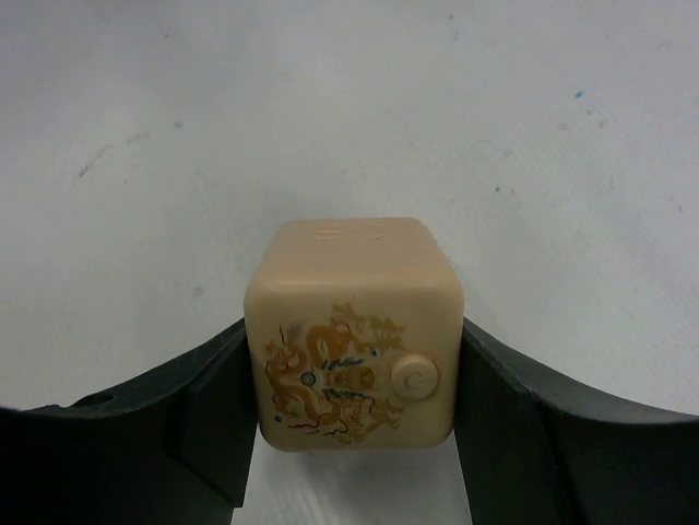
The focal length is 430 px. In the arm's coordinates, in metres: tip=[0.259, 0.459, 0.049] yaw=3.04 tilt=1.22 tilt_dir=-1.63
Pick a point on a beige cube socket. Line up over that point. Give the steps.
Beige cube socket: pixel (355, 300)
Spot straight below the gripper: (354, 321)
Gap right in the picture ≈ 0.006 m
Gap up in the picture ≈ -0.006 m, ignoring height (the point only appears above the landing spot because of the viewpoint)
Picture right, in the arm's axes = (cos(yaw), sin(yaw)) = (cos(3.04), sin(3.04)) = (-0.995, 0.101)
Picture up, in the arm's axes = (-sin(yaw), cos(yaw)) = (-0.101, -0.995)
Move = gap right × picture right + gap up × picture up = 0.006 × (-0.995, 0.101) + (-0.006) × (-0.101, -0.995) = (-0.005, 0.007) m
New position = tip + move = (0.259, 0.459) + (-0.005, 0.007) = (0.254, 0.466) m
Distance to move = √((-0.005)² + 0.007²) = 0.009 m
Lined up to begin with (within 0.02 m)? 0.009 < 0.02, so yes
